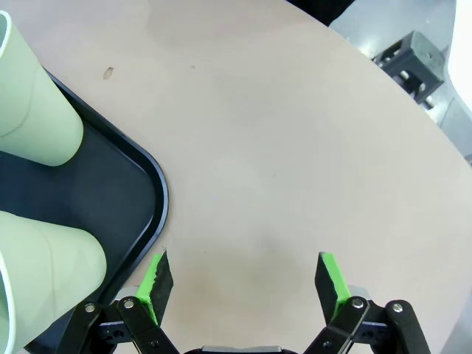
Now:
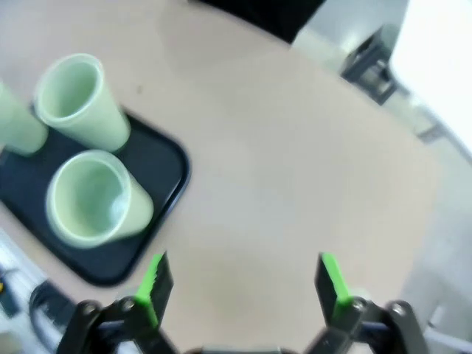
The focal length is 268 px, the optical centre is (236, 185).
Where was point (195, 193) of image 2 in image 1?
[174, 241]
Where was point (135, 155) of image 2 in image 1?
[88, 170]
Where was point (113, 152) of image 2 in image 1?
[59, 166]
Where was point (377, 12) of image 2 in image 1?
[403, 18]
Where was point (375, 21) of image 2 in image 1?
[401, 28]
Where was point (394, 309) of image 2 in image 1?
on the gripper
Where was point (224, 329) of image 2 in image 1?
out of view
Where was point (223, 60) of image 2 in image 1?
[237, 35]
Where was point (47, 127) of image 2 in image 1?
out of view
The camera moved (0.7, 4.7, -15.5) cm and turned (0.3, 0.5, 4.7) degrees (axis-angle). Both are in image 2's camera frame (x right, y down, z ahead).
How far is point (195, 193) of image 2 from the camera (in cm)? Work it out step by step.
Match in image 1: (174, 241)
Lens distortion: small
Corrected for the turn = (174, 241) rotated by (-0.3, -0.5, -4.7) degrees = (176, 248)
Disparity in y = 248 − 193 = 55 px
Pixels from centre = 248 − 185 = 63 px
Depth = (focal length × move down − pixels from centre × move ahead) / disparity = (268 × 4.7 − 63 × (-15.5)) / 55 = (1259.6 − (-976.5)) / 55 = 2236.1 / 55 = 40.7 cm
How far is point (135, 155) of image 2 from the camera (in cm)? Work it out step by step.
Match in image 1: (88, 170)
Lens distortion: too large to triangulate
Estimated depth ≈ 39.7 cm
